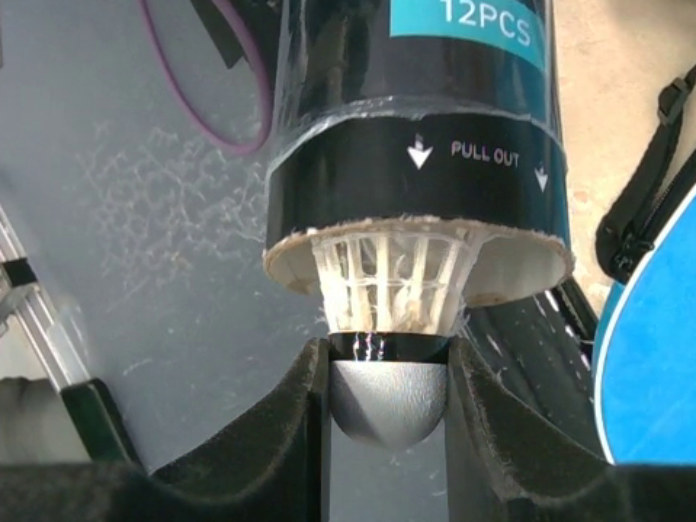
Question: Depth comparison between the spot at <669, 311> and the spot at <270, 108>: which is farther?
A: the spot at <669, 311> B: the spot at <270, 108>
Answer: B: the spot at <270, 108>

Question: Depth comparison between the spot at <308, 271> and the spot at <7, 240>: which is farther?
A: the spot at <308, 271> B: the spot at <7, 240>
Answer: B: the spot at <7, 240>

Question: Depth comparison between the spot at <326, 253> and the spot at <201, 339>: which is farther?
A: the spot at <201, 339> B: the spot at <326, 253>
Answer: A: the spot at <201, 339>

